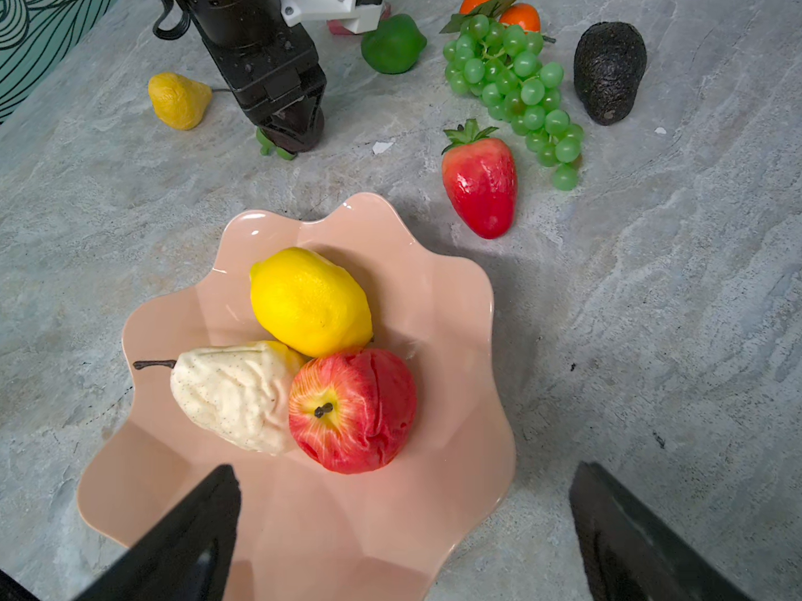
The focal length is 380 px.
Query: in the frame, does the shiny strawberry at (477, 163) sit left or right of the pebbly dark avocado? Format: JSON
Result: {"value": "left"}
Query: If the robot picked up the fruit bowl at (345, 542), which horizontal direction would it need to carry it to reach the pebbly dark avocado? Format: JSON
Result: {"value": "right"}
Query: On screen, must the shiny strawberry at (477, 163) move down or up to reach the pebbly dark avocado? Format: JSON
Result: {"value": "up"}
Query: Which direction on screen, down or up, brings the pebbly dark avocado to the fruit bowl at (345, 542)? Format: JSON
Result: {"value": "down"}
Query: The gripper's maximum opening is 3.9in. Is the shiny strawberry at (477, 163) narrow enough to go between the fingers? Format: JSON
Result: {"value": true}
